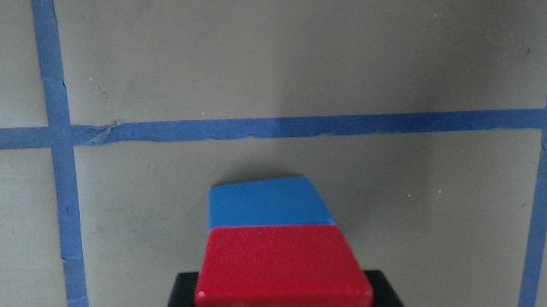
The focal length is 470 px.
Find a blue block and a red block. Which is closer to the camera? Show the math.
Blue block: pixel (285, 202), depth ≈ 19.9 cm
Red block: pixel (283, 298), depth ≈ 13.4 cm
Depths: 13.4 < 19.9
Closer to the camera: red block
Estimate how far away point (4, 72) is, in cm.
20.5
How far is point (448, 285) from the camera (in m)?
0.247
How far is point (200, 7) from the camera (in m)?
0.205
